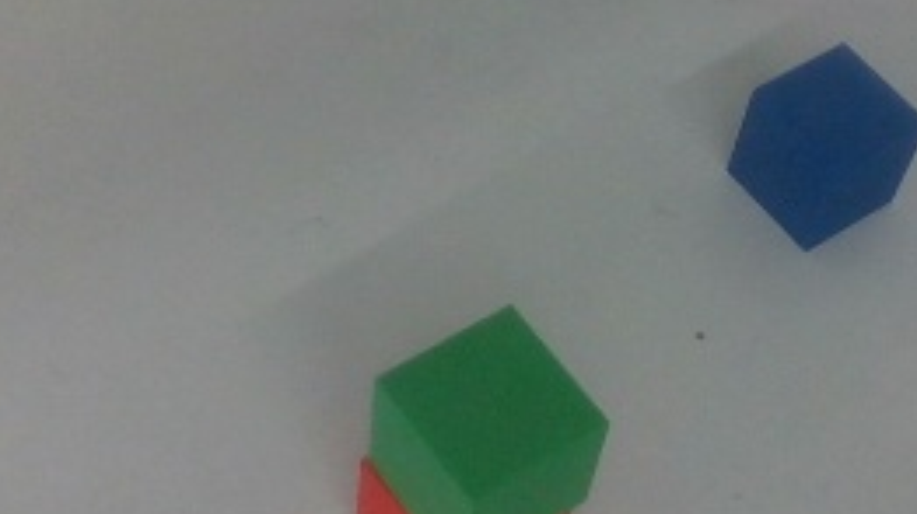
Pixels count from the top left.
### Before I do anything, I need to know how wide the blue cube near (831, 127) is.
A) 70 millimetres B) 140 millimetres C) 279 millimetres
A) 70 millimetres

